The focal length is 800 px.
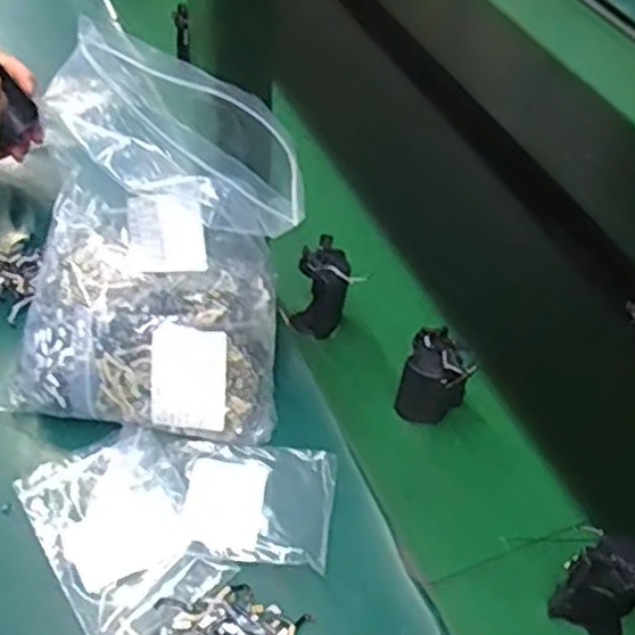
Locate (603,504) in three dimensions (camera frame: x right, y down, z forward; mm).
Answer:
(264, 173, 724)

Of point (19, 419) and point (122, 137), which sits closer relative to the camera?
point (122, 137)

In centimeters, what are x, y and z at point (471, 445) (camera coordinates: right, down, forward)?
(11.5, 9.5, 58.8)

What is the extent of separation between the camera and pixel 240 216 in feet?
1.71

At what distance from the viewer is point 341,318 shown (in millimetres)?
663

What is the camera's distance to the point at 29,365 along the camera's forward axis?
550 millimetres

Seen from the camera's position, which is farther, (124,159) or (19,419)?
(19,419)

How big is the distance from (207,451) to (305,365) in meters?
0.11

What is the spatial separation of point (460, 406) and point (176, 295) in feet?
0.77

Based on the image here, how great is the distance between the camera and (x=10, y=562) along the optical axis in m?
0.50

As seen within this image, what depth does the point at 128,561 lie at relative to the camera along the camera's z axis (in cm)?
49.3

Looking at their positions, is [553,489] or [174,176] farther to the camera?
[553,489]

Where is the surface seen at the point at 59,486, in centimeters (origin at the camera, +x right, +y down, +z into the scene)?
(-17.2, 11.3, 52.8)

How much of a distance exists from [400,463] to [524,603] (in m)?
0.13

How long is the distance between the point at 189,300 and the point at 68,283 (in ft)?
0.28

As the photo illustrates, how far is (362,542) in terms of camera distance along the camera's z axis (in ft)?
1.67

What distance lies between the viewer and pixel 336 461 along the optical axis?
55.8cm

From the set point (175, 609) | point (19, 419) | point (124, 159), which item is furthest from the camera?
point (19, 419)

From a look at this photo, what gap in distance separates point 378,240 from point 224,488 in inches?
12.04

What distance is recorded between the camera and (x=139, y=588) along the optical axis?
1.570 feet

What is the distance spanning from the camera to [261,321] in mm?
570

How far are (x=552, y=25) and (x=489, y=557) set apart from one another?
0.89m

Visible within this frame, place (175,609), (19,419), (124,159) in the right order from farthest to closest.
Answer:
1. (19,419)
2. (124,159)
3. (175,609)
